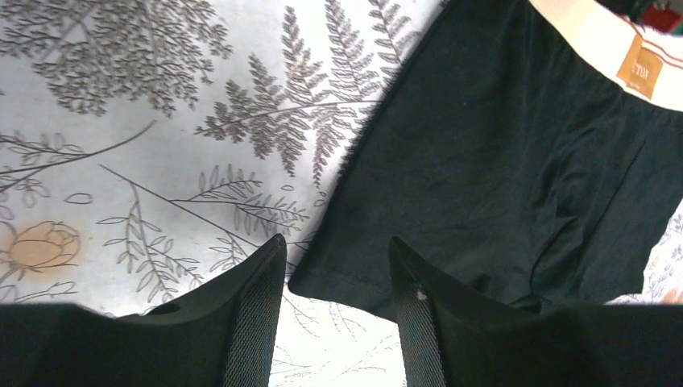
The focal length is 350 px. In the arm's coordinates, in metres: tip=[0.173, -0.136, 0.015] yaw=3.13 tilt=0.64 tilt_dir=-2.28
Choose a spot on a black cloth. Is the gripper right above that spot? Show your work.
Black cloth: pixel (515, 168)
Where the gripper would land: (327, 229)
Gap right in the image ~ 0.109 m
Gap up in the image ~ 0.017 m
Image right, in the arm's axes = (cos(yaw), sin(yaw)) = (cos(3.13), sin(3.13)) = (-1.000, 0.012)
Image up, in the arm's axes = (-sin(yaw), cos(yaw)) = (-0.012, -1.000)
Move = gap right * image right + gap up * image up = 0.109 * (-1.000, 0.012) + 0.017 * (-0.012, -1.000) = (-0.109, -0.016) m
New position = tip + move = (0.173, -0.136) + (-0.109, -0.016) = (0.064, -0.152) m
Length of the move = sqrt((-0.109)**2 + (-0.016)**2) = 0.110 m
Lined up (within 0.02 m)? 0.110 >= 0.02, so no
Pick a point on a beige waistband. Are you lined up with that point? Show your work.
Beige waistband: pixel (634, 52)
Where the gripper would land: (327, 229)
Gap right in the image ~ 0.201 m
Gap up in the image ~ 0.076 m
Image right, in the arm's axes = (cos(yaw), sin(yaw)) = (cos(3.13), sin(3.13)) = (-1.000, 0.012)
Image up, in the arm's axes = (-sin(yaw), cos(yaw)) = (-0.012, -1.000)
Move = gap right * image right + gap up * image up = 0.201 * (-1.000, 0.012) + 0.076 * (-0.012, -1.000) = (-0.202, -0.074) m
New position = tip + move = (0.173, -0.136) + (-0.202, -0.074) = (-0.029, -0.210) m
Length of the move = sqrt((-0.202)**2 + (-0.074)**2) = 0.215 m
Lined up (within 0.02 m)? 0.215 >= 0.02, so no
